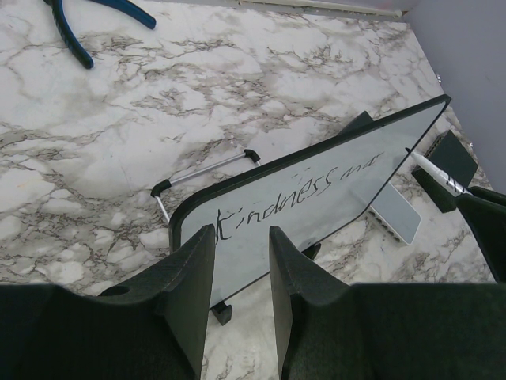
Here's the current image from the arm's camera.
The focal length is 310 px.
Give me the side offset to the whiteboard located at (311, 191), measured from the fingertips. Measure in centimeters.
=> right: 5.4 cm
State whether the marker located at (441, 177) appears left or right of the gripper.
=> right
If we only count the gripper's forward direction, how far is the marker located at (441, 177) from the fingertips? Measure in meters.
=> about 0.102 m
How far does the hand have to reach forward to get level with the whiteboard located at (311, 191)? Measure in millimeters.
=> about 86 mm
